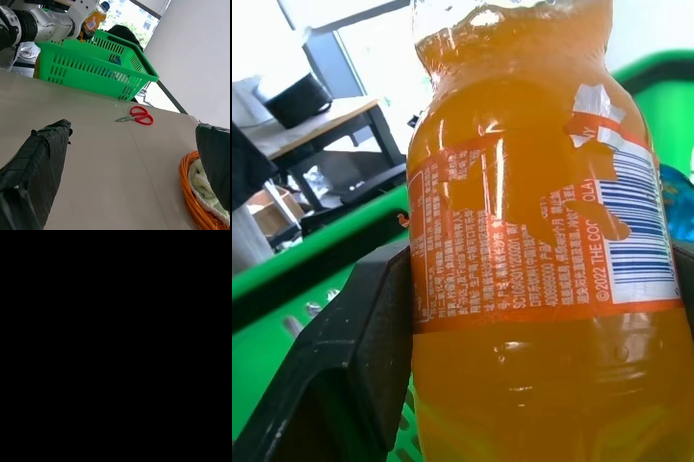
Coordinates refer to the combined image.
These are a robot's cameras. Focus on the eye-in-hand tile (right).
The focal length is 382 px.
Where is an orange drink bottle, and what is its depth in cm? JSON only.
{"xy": [537, 191], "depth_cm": 7.3}
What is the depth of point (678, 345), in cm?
7.3
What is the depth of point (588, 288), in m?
0.069
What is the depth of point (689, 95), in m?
0.301
